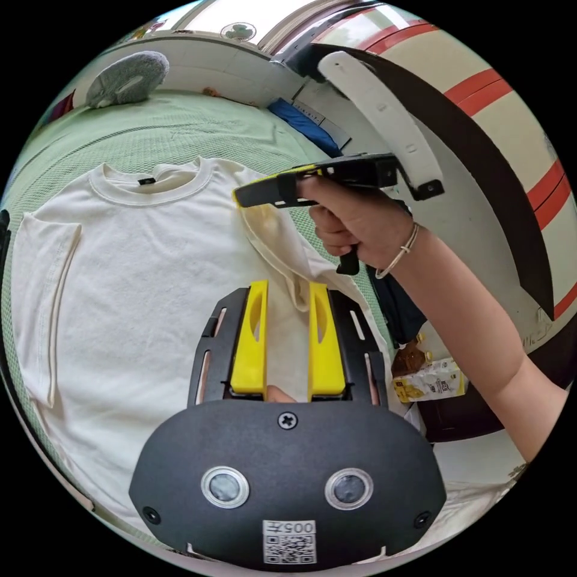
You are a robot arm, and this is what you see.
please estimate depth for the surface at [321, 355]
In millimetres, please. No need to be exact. approximately 76 millimeters
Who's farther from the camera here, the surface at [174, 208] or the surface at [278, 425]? the surface at [174, 208]
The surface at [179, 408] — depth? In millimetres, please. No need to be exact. approximately 111 millimeters
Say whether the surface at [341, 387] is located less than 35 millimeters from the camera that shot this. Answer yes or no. no
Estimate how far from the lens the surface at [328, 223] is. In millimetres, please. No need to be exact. approximately 149 millimeters
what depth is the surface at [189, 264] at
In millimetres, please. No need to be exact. approximately 166 millimeters
